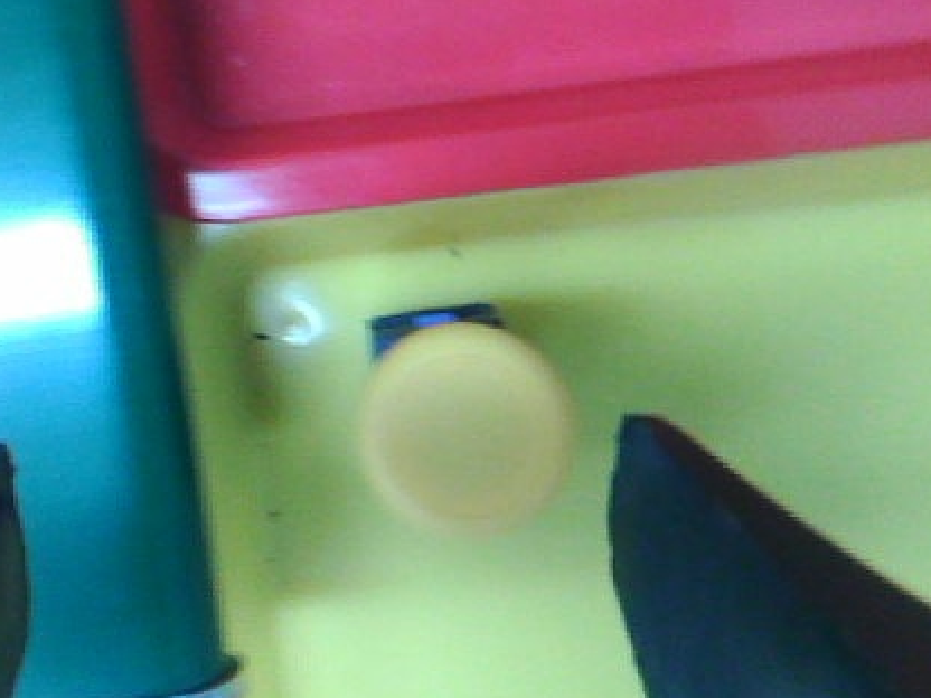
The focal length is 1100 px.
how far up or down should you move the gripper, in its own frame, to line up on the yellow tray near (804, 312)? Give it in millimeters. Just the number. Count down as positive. 43
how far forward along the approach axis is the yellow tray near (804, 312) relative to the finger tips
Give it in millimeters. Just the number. 142
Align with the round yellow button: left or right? right
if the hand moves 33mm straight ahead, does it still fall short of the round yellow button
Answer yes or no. Yes.
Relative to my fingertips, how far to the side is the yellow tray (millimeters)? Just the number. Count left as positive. -115
